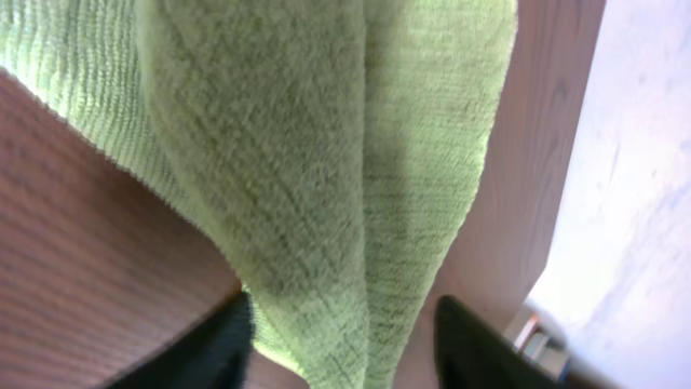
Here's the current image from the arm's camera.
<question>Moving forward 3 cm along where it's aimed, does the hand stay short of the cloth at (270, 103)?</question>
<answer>Nope.</answer>
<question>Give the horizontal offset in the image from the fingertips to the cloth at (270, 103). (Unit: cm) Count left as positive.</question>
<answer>1.8</answer>
